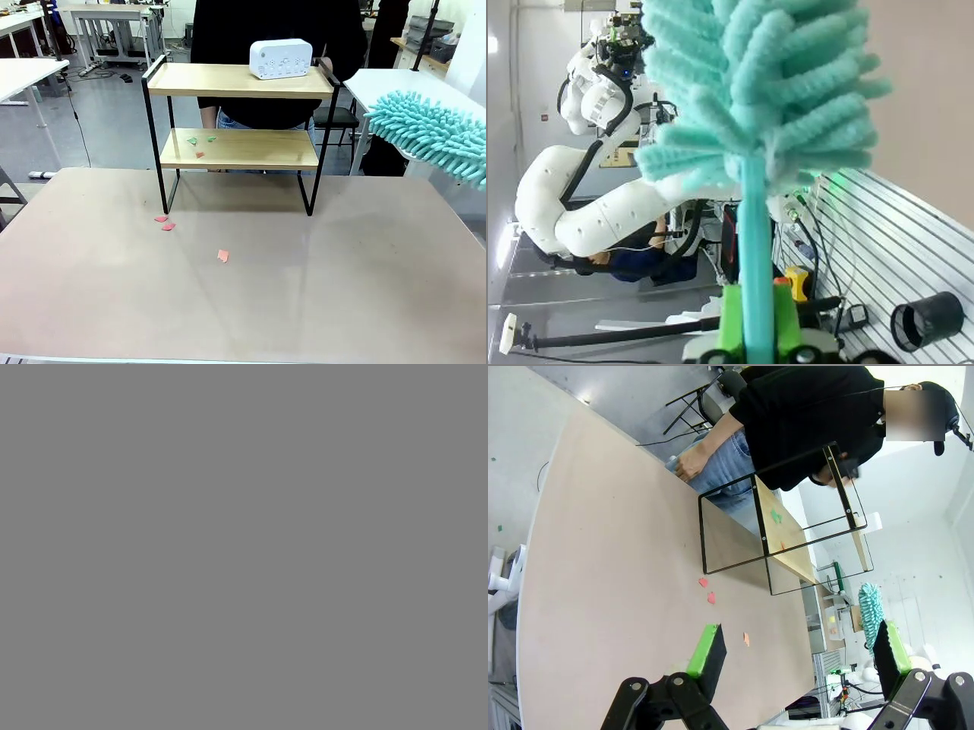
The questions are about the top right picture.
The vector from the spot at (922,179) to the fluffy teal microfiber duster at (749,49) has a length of seventeen inches.
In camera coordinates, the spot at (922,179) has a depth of nineteen inches.
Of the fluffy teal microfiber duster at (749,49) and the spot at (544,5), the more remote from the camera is the spot at (544,5).
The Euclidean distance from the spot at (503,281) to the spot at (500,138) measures sixty-six inches.
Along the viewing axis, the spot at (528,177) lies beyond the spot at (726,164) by thirty-one inches.
